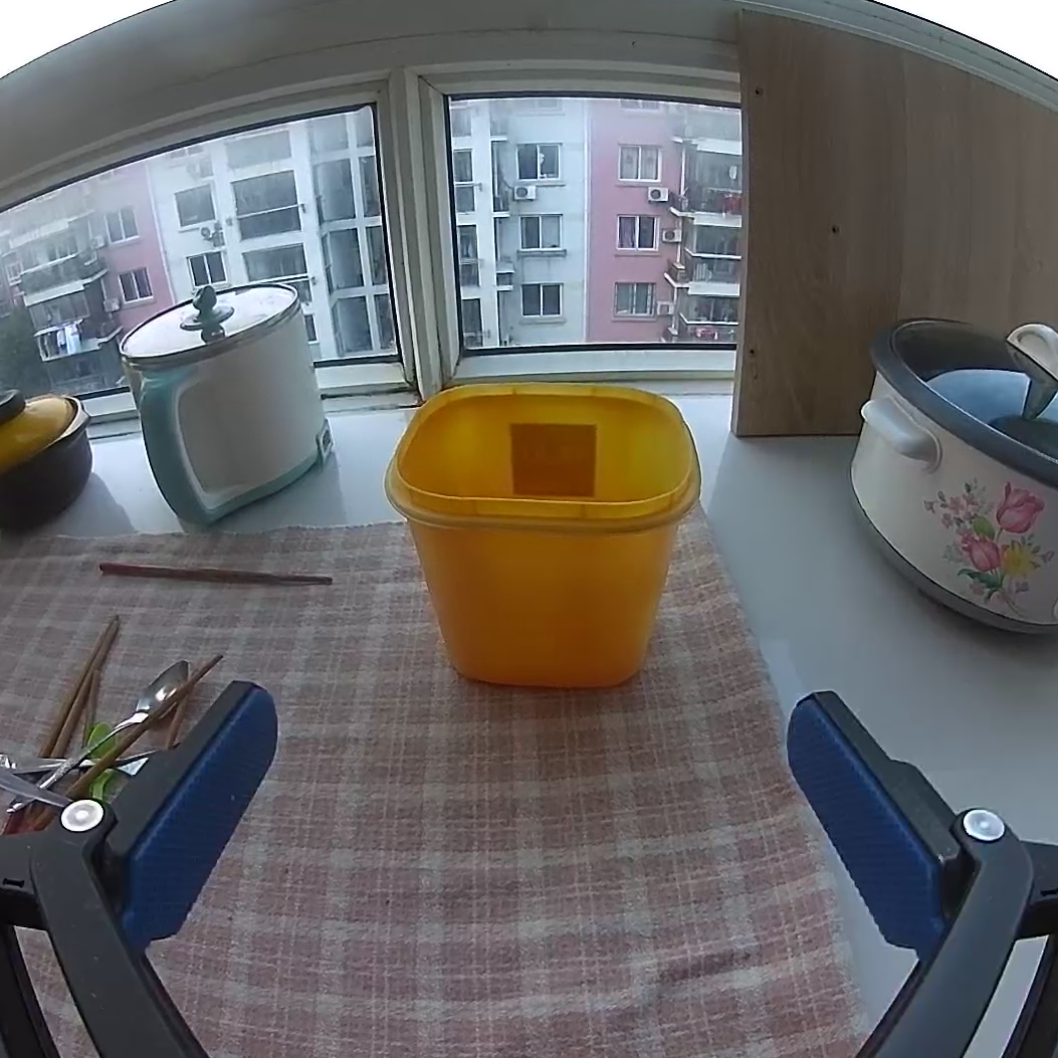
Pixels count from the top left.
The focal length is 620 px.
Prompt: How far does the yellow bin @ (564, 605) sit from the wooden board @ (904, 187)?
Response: The real-world distance between the wooden board @ (904, 187) and the yellow bin @ (564, 605) is approximately 51.9 cm.

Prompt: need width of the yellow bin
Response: The yellow bin has a width of 11.8 cm.

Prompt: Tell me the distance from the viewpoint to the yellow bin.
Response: The depth at the yellow bin is 29.4 cm.

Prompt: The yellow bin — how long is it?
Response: The actual length of the yellow bin is close to 16.9 cm.

